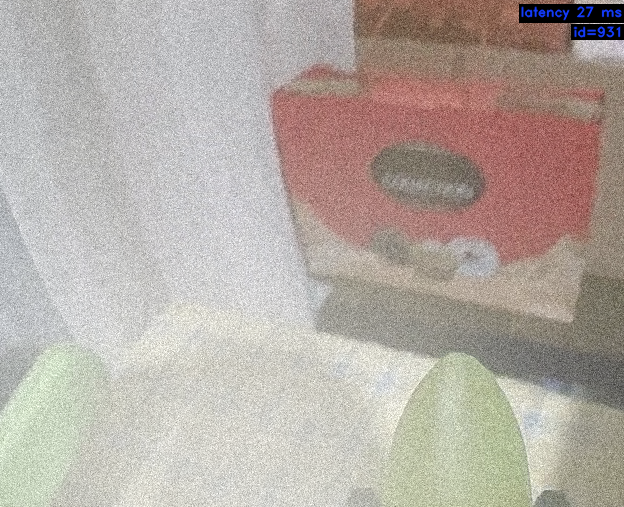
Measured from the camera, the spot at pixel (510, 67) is 53.9 cm away.
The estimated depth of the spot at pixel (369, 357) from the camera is 34.8 cm.
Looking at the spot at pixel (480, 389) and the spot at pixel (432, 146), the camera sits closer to the spot at pixel (480, 389).
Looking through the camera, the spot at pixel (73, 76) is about 34.5 cm away.
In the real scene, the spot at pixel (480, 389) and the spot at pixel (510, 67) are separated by 50.0 cm, point to point.
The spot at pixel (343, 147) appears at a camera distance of 58.6 cm.
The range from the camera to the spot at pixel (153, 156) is 43.8 cm.
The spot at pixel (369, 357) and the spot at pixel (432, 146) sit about 26.2 cm from each other.
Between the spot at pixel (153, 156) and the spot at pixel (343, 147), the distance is 21.7 cm.
